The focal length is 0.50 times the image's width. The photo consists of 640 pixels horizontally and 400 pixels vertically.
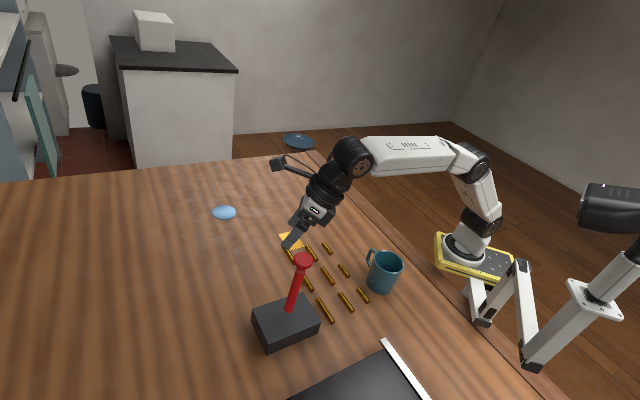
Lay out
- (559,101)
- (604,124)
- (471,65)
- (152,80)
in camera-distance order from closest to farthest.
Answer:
1. (152,80)
2. (604,124)
3. (559,101)
4. (471,65)

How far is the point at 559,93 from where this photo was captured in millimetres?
4146

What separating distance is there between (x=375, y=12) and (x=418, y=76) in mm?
1228

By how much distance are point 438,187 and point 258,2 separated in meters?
2.539

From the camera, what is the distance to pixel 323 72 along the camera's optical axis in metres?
3.751

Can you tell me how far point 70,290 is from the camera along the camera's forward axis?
797 mm

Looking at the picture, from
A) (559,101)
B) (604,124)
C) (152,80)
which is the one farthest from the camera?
(559,101)

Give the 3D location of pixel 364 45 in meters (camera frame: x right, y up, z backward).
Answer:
(0.515, 1.788, -3.816)

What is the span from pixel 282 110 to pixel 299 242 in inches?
116.23

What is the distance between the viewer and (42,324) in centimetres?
72.1

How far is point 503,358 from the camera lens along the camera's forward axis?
2.873ft

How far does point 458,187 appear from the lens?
0.861 m

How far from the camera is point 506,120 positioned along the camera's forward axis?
474.9 centimetres

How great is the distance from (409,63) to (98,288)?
4.393m

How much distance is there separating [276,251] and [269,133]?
299.3 centimetres

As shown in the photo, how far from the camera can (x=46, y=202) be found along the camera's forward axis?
3.327 ft

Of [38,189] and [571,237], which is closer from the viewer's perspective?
[38,189]

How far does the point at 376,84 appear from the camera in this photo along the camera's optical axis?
13.940ft

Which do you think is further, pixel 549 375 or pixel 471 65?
pixel 471 65

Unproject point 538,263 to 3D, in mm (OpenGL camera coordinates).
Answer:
(1862, -541, -2810)

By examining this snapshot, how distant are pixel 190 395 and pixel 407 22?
431.9cm

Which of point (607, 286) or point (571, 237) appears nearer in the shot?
point (607, 286)

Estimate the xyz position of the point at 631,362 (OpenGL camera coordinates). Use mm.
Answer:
(2024, -1056, -2143)
